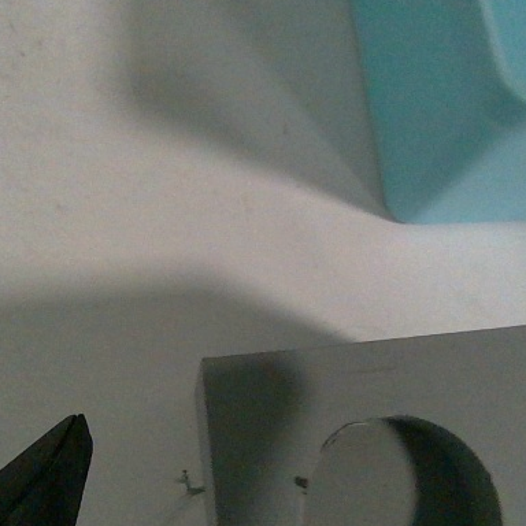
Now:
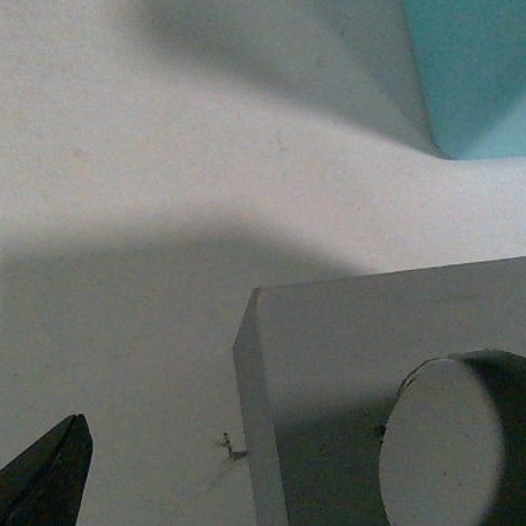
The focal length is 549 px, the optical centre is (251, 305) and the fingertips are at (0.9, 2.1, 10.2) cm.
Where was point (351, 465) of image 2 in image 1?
[277, 513]
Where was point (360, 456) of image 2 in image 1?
[286, 505]
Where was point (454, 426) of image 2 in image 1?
[374, 478]
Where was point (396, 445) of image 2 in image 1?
[322, 494]
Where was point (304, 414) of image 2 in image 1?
[240, 468]
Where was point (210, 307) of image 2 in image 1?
[176, 354]
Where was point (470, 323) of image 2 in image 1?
[386, 392]
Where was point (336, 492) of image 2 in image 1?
out of view
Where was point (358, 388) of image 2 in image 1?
[286, 447]
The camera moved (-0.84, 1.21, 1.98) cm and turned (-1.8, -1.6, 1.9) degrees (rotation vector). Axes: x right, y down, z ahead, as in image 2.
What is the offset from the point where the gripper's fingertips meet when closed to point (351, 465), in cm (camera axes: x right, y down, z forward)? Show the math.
In image 1: (277, 513)
Lens distortion: small
Corrected for the turn = (277, 513) rotated by (1.8, 1.6, -1.9) degrees = (299, 493)
Disparity in x = 299 - 351 = -52 px
Pixels from centre = 299 - 251 = 48 px
Depth = (focal length · move right - pixels from centre · move ahead) / disparity = (549 · (-0.84) - 48 · 1.98) / (-52) = (-461.16 - 95.04) / (-52) = -556.2 / (-52) = 10.7 cm
Right of the camera = (x - centre x) · depth / focal length = (351 - 251) · 10.7 / 549 = 1.9 cm
Down from the camera = (y - centre y) · depth / focal length = (465 - 305) · 10.7 / 549 = 3.1 cm
Offset = (right, down, depth) - fingertips = (1.9, 3.1, 10.7) - (0.9, 2.1, 10.2) = (1.0, 1.0, 0.5) cm
Would the fingertips close on that exact spot? maybe
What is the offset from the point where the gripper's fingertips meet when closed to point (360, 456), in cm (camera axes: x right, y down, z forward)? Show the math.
In image 1: (286, 505)
Lens distortion: small
Corrected for the turn = (286, 505) rotated by (1.8, 1.6, -1.9) degrees = (307, 485)
Disparity in x = 307 - 360 = -53 px
Pixels from centre = 307 - 251 = 56 px
Depth = (focal length · move right - pixels from centre · move ahead) / disparity = (549 · (-0.84) - 56 · 1.98) / (-53) = (-461.16 - 110.88) / (-53) = -572.04 / (-53) = 10.8 cm
Right of the camera = (x - centre x) · depth / focal length = (360 - 251) · 10.8 / 549 = 2.1 cm
Down from the camera = (y - centre y) · depth / focal length = (456 - 305) · 10.8 / 549 = 3.0 cm
Offset = (right, down, depth) - fingertips = (2.1, 3.0, 10.8) - (0.9, 2.1, 10.2) = (1.2, 0.9, 0.6) cm
Would the fingertips close on that exact spot? maybe
